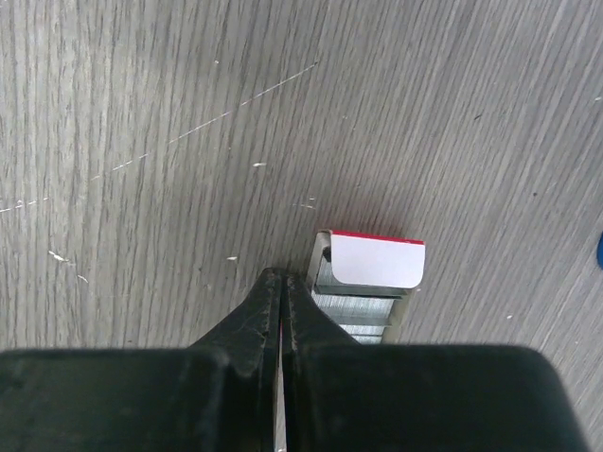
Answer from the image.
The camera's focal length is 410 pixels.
Operator: Work out how far the spot at pixel (x=602, y=300) is from the camera's viewpoint.
Robot: 7.8 in
Operator: What's the z-distance of the spot at pixel (x=147, y=31) from the camera?
Robot: 4.3 in
Operator: Which of the spot at pixel (x=505, y=312) and the spot at pixel (x=246, y=27) is at the front, depth-wise?
Robot: The spot at pixel (x=246, y=27)
Operator: What distance is the spot at pixel (x=552, y=338) from the camera at?
Robot: 7.9 in
Operator: How far is the spot at pixel (x=243, y=95) from where the picture was taken?
Robot: 4.8 in
Operator: Determine the distance from the spot at pixel (x=243, y=95) to the spot at pixel (x=505, y=312).
Robot: 5.9 in
